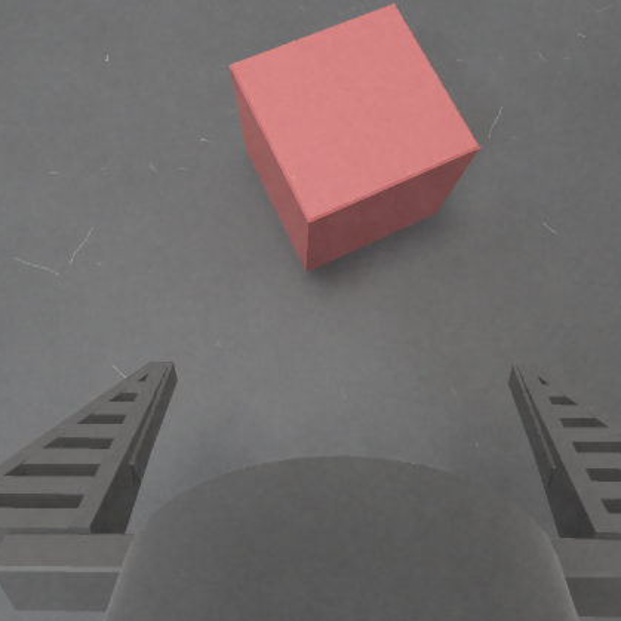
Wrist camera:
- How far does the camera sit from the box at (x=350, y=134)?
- roughly 17.2 cm
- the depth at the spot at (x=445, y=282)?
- roughly 22.8 cm
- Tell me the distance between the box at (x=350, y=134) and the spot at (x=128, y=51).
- roughly 13.6 cm
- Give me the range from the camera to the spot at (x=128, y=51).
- roughly 24.6 cm
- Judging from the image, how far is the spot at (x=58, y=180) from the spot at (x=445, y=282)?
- roughly 17.1 cm
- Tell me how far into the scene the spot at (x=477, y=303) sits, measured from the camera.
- roughly 22.7 cm
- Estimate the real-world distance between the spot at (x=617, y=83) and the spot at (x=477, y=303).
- roughly 13.3 cm
